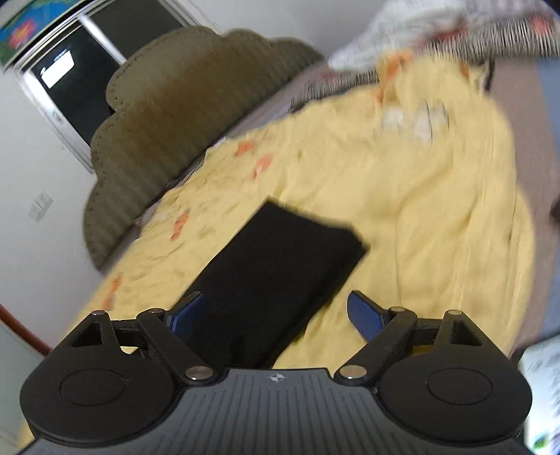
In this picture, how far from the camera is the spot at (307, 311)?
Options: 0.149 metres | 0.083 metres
0.149 metres
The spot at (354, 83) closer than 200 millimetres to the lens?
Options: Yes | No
No
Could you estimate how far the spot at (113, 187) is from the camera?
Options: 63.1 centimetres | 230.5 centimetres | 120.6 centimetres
120.6 centimetres
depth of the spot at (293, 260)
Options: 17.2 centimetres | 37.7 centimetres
17.2 centimetres
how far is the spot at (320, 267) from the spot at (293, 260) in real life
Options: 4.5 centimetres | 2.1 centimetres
2.1 centimetres
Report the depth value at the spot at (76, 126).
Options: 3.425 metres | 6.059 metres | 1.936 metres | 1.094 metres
1.094 metres
